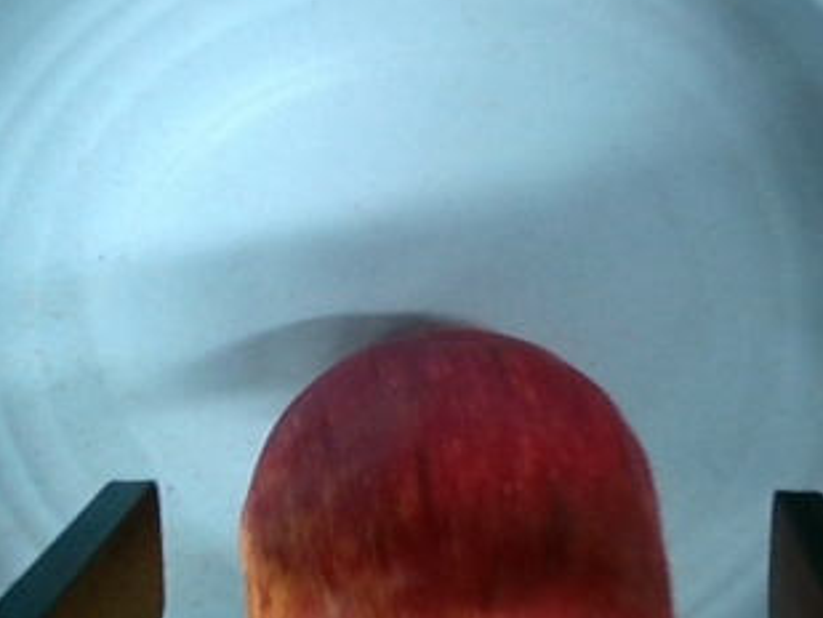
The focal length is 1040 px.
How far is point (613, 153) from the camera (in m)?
0.189
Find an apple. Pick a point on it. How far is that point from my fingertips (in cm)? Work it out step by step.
Where the fingertips would meet: pixel (468, 551), depth ≈ 16.4 cm
Apple: pixel (456, 555), depth ≈ 14.3 cm
Forward = object depth - fingertip depth = 14.3 - 16.4 = -2.1 cm
Right of the fingertips ≈ 0.0 cm
Down from the fingertips ≈ -0.7 cm
Straight-line distance = √(forward² + right² + down²) = √((-2.1)² + 0.0² + (-0.7)²) = 2.2 cm
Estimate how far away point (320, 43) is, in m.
0.177
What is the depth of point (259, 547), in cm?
15.7
